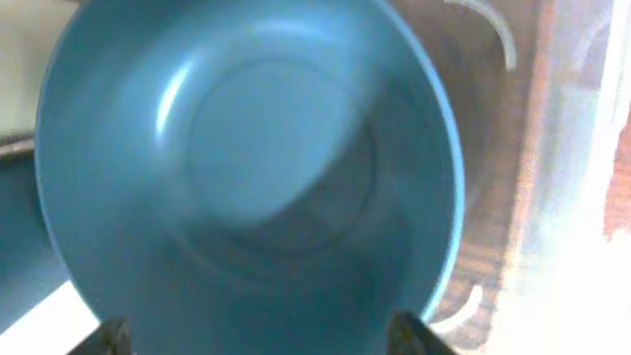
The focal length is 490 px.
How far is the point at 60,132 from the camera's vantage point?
0.622 ft

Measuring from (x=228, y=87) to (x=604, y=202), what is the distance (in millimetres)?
158

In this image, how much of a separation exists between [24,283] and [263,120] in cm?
12.6

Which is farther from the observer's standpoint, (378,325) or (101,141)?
(101,141)

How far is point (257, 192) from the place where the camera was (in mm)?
230

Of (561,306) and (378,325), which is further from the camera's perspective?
(561,306)

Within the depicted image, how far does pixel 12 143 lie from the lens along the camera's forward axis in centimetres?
20.1

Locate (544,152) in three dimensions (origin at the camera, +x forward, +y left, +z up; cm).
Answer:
(20.0, -8.7, 1.0)

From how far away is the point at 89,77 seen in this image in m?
0.189

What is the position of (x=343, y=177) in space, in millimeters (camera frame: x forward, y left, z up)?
(217, -12, 0)

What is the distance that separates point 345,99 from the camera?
0.209 m

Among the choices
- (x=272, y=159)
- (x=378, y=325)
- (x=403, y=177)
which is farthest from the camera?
(x=272, y=159)

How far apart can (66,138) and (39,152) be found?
13 millimetres

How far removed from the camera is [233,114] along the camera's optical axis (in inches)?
8.91

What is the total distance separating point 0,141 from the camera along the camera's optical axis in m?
0.194

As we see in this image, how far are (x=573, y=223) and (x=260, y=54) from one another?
0.143 metres

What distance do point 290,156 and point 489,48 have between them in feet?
0.302

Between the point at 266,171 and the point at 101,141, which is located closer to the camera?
the point at 101,141

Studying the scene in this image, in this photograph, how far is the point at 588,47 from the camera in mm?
188

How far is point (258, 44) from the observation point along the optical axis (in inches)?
8.37

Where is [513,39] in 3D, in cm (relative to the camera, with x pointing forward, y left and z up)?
(19.5, -7.4, 5.3)

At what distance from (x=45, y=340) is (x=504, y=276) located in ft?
0.980

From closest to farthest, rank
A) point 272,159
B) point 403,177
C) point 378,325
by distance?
point 378,325 < point 403,177 < point 272,159
